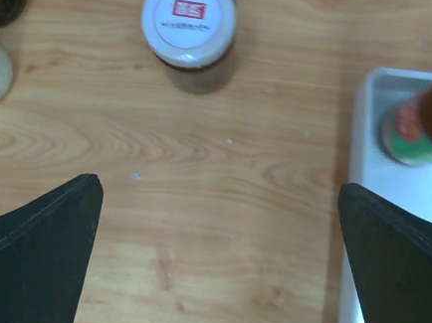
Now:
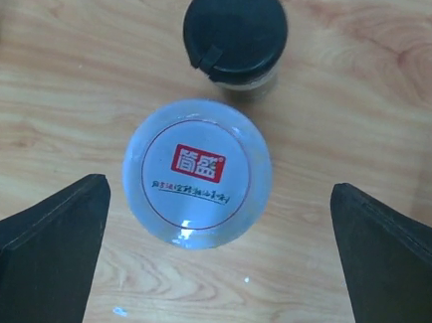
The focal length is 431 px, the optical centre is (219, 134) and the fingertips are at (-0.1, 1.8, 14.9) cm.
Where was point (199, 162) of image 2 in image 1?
[190, 8]
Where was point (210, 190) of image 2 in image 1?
[198, 24]
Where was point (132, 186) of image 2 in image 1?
[149, 27]
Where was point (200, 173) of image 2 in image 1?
[191, 14]
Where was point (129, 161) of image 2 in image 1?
[146, 12]
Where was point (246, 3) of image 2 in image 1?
out of view
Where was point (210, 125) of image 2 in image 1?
out of view
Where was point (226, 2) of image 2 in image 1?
out of view
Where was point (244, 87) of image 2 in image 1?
out of view
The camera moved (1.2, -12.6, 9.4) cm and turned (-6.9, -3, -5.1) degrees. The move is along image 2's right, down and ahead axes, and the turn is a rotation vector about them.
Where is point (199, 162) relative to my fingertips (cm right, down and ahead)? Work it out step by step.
In image 1: (190, 8)
Lens distortion: small
Corrected for the turn = (190, 8) rotated by (6.9, 3, 5.1) degrees = (226, -52)
Parallax in y = -52 - 162 = -214 px
Pixels from centre = -52 - 134 = -186 px
Depth = (focal length · move down - pixels from centre · move ahead) / parallax = (431 · (-12.6) - (-186) · 9.4) / (-214) = (-5430.6 - (-1748.4)) / (-214) = -3682.2 / (-214) = 17.2 cm
Right of the camera = (x - centre x) · depth / focal length = (199 - 219) · 17.2 / 431 = -0.8 cm
Down from the camera = (y - centre y) · depth / focal length = (162 - 134) · 17.2 / 431 = 1.1 cm
From the fingertips = (right, down, depth) - fingertips = (-0.8, 1.1, 17.2) - (-0.1, 1.8, 14.9) = (-0.7, -0.7, 2.3) cm
Between the fingers? no
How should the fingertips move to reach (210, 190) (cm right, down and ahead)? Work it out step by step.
In image 1: (198, 24)
Lens distortion: small
Corrected for the turn = (198, 24) rotated by (6.9, 3, 5.1) degrees = (233, -34)
Parallax in y = -34 - 190 = -224 px
Pixels from centre = -34 - 134 = -168 px
Depth = (focal length · move down - pixels from centre · move ahead) / parallax = (431 · (-12.6) - (-168) · 9.4) / (-224) = (-5430.6 - (-1579.2)) / (-224) = -3851.4 / (-224) = 17.2 cm
Right of the camera = (x - centre x) · depth / focal length = (210 - 219) · 17.2 / 431 = -0.4 cm
Down from the camera = (y - centre y) · depth / focal length = (190 - 134) · 17.2 / 431 = 2.2 cm
From the fingertips = (right, down, depth) - fingertips = (-0.4, 2.2, 17.2) - (-0.1, 1.8, 14.9) = (-0.3, 0.4, 2.3) cm
Between the fingers? no
